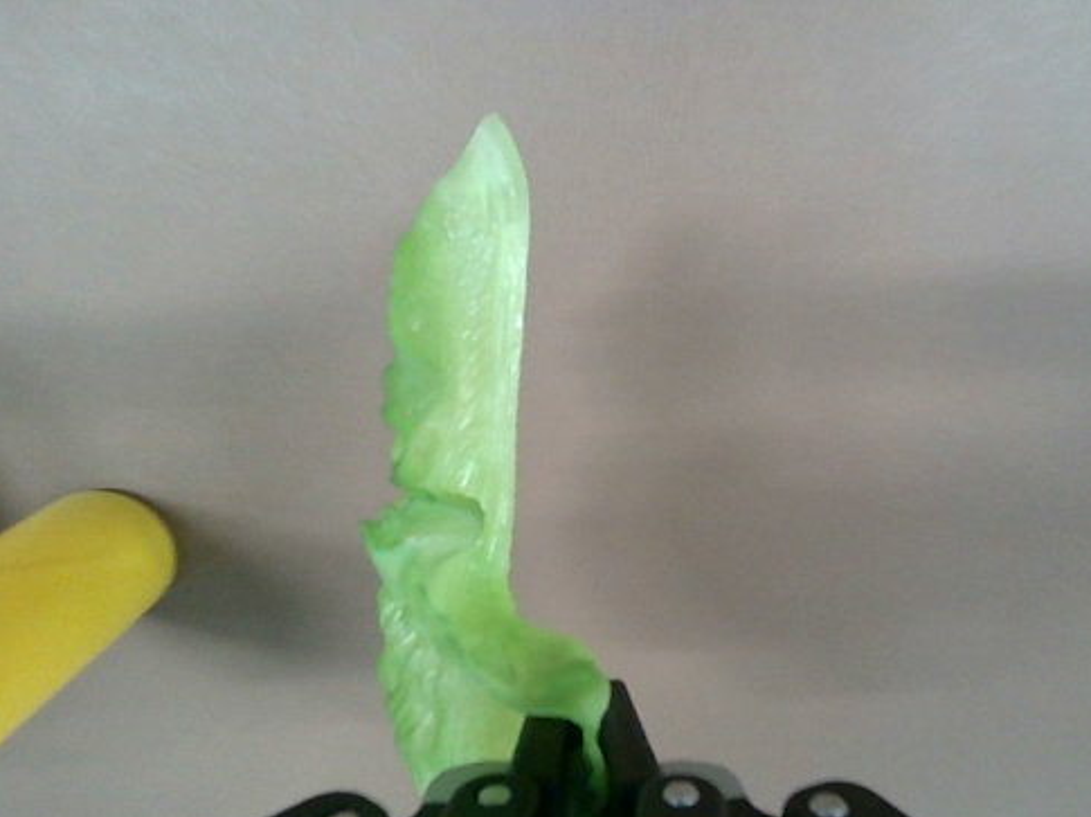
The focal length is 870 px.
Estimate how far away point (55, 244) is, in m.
0.27
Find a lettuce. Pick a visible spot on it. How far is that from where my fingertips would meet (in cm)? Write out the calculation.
Where the fingertips would meet: pixel (593, 732), depth ≈ 16.4 cm
Lettuce: pixel (469, 669), depth ≈ 15.4 cm
Forward = object depth − fingertip depth = 15.4 − 16.4 = -1.0 cm
Right of the fingertips ≈ -2.1 cm
Down from the fingertips ≈ -1.5 cm
Distance = √(forward² + right² + down²) = √((-1.0)² + (-2.1)² + (-1.5)²) = 2.8 cm
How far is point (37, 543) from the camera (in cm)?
25.7
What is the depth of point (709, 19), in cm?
25.3
